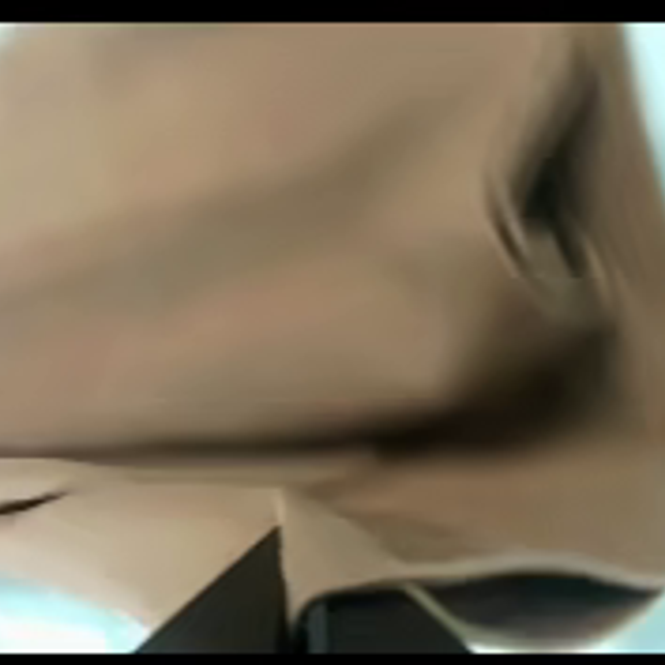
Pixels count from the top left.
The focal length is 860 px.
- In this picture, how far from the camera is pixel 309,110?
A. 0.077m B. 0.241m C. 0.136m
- B
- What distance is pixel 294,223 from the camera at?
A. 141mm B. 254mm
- B
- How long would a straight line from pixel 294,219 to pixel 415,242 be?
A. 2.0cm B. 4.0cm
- B
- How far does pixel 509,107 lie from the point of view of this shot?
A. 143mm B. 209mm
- B
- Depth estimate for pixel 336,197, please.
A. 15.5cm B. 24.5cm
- B
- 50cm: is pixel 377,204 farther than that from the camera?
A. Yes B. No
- B
